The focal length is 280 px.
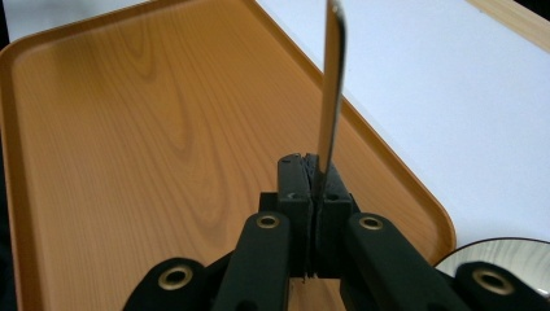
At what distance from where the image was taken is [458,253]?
165 mm

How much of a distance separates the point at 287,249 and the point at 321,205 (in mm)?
20

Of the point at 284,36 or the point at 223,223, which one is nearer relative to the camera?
the point at 223,223

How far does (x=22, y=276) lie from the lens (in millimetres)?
177

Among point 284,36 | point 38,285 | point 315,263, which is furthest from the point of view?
point 284,36

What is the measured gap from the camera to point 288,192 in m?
0.08

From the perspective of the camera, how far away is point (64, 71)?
0.915ft

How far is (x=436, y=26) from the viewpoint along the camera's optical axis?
314 millimetres

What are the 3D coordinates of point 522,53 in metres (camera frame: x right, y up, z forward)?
(0.258, 0.107, 0.290)

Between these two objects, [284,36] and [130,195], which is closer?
[130,195]

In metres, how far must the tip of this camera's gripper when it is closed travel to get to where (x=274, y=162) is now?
0.11

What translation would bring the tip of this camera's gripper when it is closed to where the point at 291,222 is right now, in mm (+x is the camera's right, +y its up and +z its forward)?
(-4, -10, -34)

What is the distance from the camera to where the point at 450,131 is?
9.55 inches

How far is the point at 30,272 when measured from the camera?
181mm

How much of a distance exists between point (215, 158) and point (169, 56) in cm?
13.6

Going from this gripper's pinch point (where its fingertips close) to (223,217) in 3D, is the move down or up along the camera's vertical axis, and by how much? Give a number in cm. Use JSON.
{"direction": "down", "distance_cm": 3.6}

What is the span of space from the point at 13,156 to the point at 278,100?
222 millimetres

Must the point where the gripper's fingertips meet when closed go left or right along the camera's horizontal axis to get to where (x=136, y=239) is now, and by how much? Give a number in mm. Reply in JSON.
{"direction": "left", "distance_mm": 105}

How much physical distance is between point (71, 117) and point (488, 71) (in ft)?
1.31

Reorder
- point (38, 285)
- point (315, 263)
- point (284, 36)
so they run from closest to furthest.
point (315, 263) → point (38, 285) → point (284, 36)

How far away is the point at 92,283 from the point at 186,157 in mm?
105

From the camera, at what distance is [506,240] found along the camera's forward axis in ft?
0.55

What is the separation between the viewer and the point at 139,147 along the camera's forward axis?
0.768 feet

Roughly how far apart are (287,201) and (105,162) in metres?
0.20

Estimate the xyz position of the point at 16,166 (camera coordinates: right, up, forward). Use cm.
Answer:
(-20.2, -0.8, 22.0)

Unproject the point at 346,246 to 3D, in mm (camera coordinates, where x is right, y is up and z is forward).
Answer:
(18, -23, 70)

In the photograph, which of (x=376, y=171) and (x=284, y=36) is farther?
(x=284, y=36)
